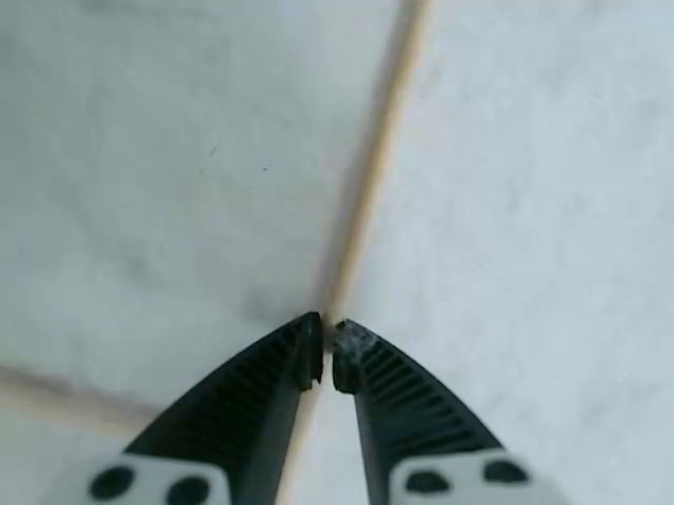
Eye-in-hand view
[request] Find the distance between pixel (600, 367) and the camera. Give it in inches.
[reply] 6.2 inches
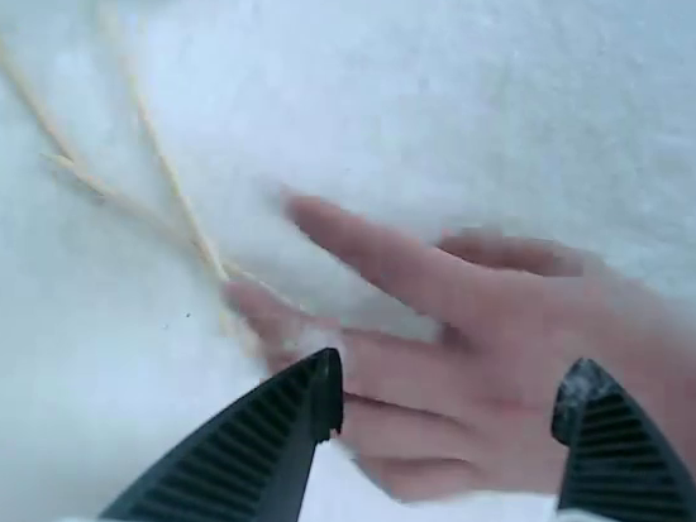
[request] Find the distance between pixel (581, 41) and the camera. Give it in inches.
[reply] 11.5 inches
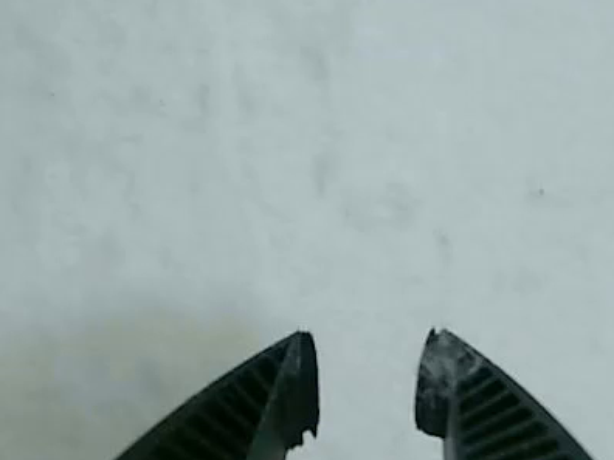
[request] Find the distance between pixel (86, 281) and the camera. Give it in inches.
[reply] 6.7 inches
